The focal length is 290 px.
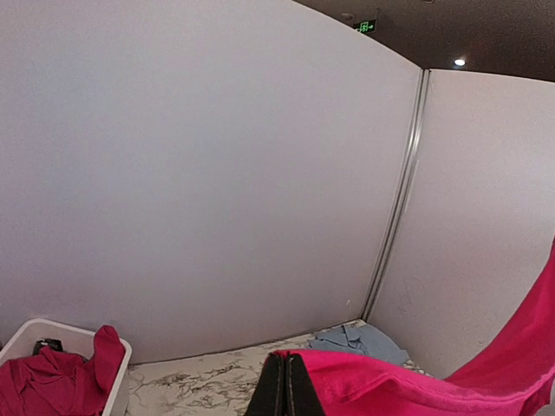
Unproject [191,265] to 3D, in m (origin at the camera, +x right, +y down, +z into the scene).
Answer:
(-0.213, 0.120, 0.651)

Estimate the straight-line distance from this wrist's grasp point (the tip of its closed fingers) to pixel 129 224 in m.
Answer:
0.558

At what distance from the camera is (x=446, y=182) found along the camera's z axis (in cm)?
80.2

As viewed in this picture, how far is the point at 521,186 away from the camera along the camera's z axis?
59.1cm

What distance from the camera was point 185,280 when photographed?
653mm

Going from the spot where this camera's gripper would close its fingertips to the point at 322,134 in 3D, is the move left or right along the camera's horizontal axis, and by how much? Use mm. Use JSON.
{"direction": "right", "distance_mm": 98}

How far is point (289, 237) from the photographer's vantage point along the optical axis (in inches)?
30.27

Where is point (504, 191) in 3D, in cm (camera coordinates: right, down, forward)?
(59.9, -6.2, 63.6)

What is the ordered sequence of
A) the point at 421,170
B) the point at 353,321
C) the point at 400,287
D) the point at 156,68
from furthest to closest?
1. the point at 353,321
2. the point at 400,287
3. the point at 421,170
4. the point at 156,68

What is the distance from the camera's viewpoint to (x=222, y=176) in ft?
2.048

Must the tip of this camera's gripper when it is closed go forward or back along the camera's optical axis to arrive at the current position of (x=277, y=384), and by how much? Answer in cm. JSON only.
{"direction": "back", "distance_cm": 2.0}

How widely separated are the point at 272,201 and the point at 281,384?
25.18 inches

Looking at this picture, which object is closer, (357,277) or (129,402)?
(129,402)

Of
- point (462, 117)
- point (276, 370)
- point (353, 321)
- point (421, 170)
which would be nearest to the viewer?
point (276, 370)

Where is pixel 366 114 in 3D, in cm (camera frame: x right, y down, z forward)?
(23.5, -27.9, 77.3)

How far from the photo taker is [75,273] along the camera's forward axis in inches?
20.12

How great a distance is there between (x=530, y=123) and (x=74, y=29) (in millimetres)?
1056

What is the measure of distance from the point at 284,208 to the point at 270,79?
1.030 feet

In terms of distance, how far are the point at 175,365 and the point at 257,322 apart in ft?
0.879

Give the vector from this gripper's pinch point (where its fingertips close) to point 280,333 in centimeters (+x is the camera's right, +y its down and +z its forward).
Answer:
(-0.9, 32.3, 77.9)

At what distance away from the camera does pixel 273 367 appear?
0.267 ft

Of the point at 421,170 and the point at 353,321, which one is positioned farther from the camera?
the point at 353,321

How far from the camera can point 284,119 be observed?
654 millimetres

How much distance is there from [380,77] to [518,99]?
0.408 m

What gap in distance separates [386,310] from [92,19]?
1204 millimetres

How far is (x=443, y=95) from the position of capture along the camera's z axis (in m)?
0.784

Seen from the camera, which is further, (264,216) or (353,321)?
(353,321)
